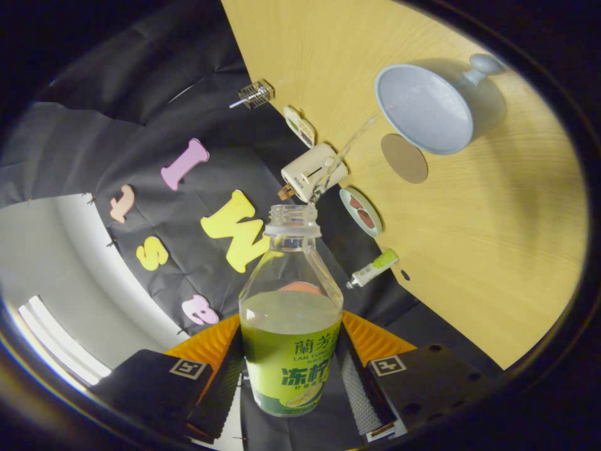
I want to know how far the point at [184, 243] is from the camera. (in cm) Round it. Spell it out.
ninety-one centimetres
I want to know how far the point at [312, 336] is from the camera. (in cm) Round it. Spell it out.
eight centimetres
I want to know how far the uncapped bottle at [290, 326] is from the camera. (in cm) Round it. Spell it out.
eight centimetres
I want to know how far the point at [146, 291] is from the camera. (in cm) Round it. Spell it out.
one hundred two centimetres
